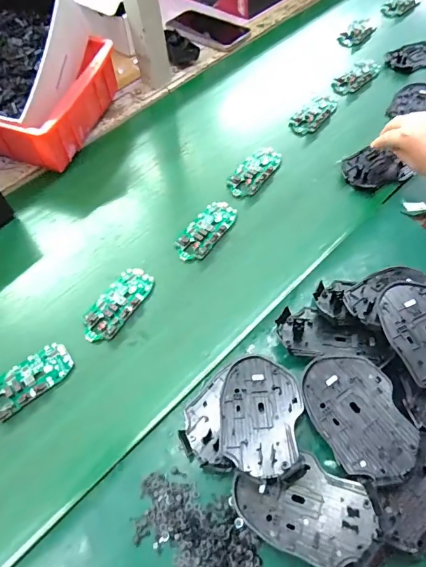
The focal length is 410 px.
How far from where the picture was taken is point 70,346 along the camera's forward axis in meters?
0.441

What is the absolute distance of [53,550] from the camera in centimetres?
34.1

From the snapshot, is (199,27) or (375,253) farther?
(199,27)

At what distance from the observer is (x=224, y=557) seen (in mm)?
322

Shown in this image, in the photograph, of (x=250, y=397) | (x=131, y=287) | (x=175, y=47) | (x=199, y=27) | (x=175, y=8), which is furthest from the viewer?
(x=199, y=27)

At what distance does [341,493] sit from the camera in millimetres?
325

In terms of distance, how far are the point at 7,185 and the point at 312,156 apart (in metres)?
0.433

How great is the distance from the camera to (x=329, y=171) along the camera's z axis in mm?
564

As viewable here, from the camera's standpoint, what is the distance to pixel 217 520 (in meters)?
0.339

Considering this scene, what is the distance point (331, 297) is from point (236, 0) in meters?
0.677

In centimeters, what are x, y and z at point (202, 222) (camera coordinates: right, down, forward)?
(-1.4, -7.9, 52.1)

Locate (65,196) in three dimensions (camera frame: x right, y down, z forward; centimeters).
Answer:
(-21.2, -12.5, 58.2)

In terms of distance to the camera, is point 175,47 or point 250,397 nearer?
point 250,397

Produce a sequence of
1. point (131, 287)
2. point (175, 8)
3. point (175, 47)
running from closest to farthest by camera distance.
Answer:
point (131, 287), point (175, 47), point (175, 8)

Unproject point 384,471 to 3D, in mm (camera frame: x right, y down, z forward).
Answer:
(139, 153, 329)

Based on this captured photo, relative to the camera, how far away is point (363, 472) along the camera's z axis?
33.4cm

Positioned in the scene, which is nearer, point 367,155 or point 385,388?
point 385,388

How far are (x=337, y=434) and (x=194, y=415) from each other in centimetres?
13.0

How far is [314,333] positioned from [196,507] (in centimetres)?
19.6

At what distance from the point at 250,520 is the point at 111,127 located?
0.578 meters

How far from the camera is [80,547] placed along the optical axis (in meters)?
0.341

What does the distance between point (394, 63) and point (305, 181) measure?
0.325 m

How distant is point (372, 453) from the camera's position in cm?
33.9
